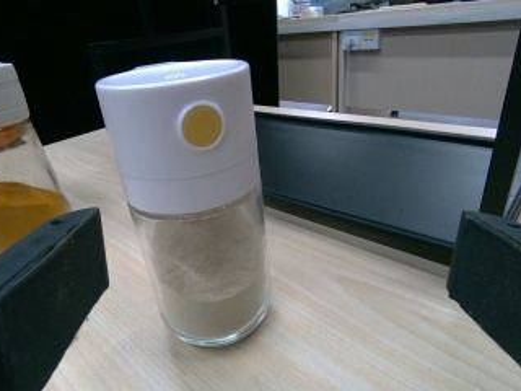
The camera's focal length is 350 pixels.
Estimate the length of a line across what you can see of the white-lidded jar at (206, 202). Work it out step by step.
Real span ≈ 5.4 cm
Edges: (133, 212), (260, 196)
Apparent span = √((260 - 133)² + (212 - 196)²) = 128 px
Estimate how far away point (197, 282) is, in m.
0.16
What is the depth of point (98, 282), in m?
0.09
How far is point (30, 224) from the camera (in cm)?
24.2
